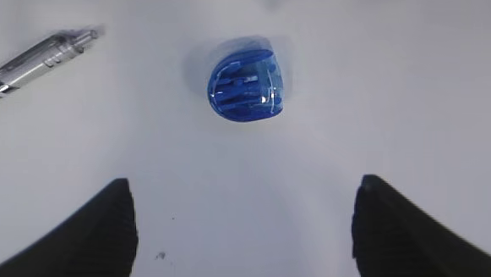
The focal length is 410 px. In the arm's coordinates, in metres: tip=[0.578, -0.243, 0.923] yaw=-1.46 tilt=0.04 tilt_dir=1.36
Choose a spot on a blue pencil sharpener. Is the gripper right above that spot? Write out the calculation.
Blue pencil sharpener: pixel (246, 88)
Going straight down, the gripper lands at: (246, 67)
Error right in the image ~ 0.000 m
Error up in the image ~ -0.011 m
Image right, in the arm's axes = (cos(yaw), sin(yaw)) = (cos(-1.46), sin(-1.46)) = (0.111, -0.994)
Image up, in the arm's axes = (-sin(yaw), cos(yaw)) = (0.994, 0.111)
Move = error right * image right + error up * image up = 0.000 * (0.111, -0.994) + (-0.011) * (0.994, 0.111) = (-0.011, -0.001) m
Goal = tip + move = (0.578, -0.243) + (-0.011, -0.001) = (0.567, -0.244) m
Distance to move = sqrt((-0.011)**2 + (-0.001)**2) = 0.011 m
Lined up (within 0.02 m)? 0.011 < 0.02, so yes
